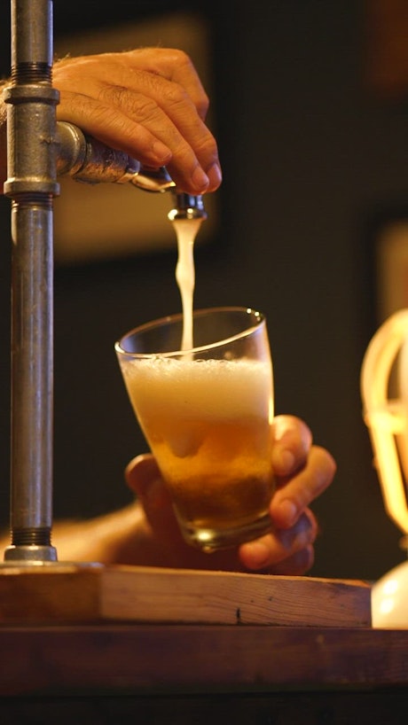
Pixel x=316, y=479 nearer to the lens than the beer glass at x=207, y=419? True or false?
False
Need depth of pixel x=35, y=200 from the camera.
Approximately 839 mm
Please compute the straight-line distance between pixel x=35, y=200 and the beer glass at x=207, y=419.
Approximately 207 mm
